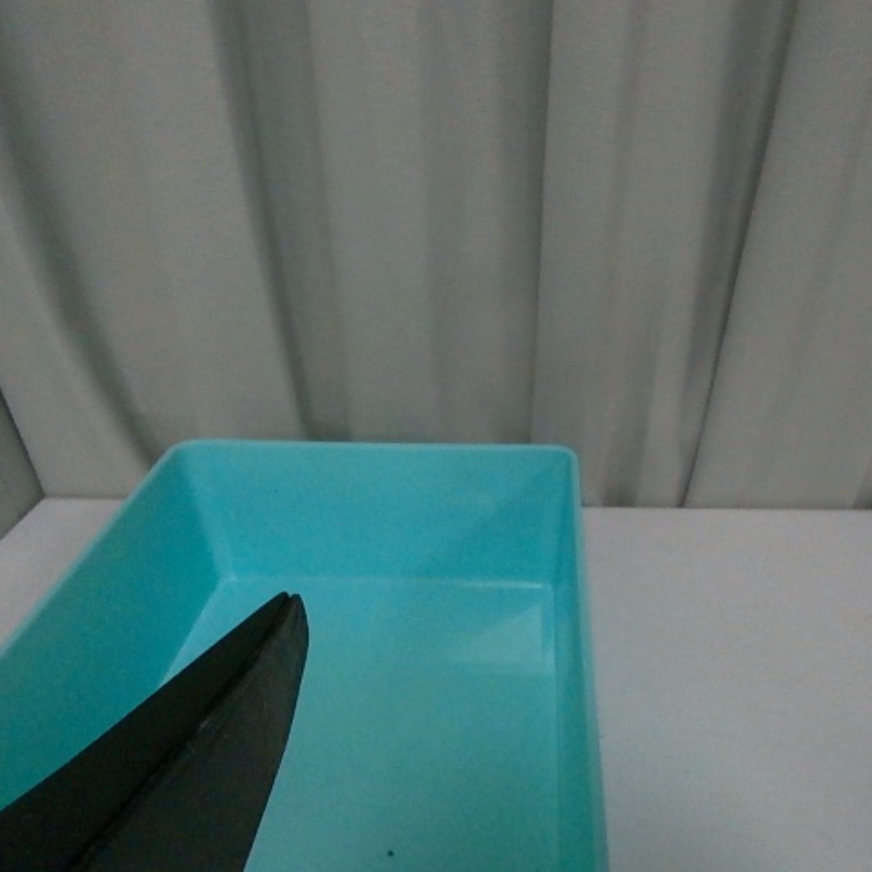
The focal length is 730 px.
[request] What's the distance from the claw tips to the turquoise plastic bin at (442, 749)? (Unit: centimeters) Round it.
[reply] 31
